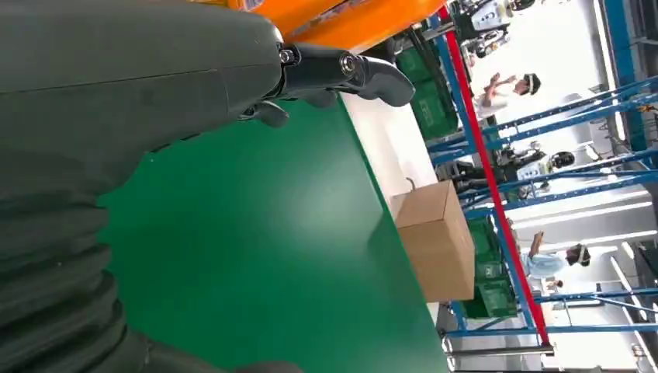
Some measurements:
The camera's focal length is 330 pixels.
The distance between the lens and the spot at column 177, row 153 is 12 inches.
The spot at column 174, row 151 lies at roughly 12 inches from the camera.
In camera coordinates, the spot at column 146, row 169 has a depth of 11 inches.
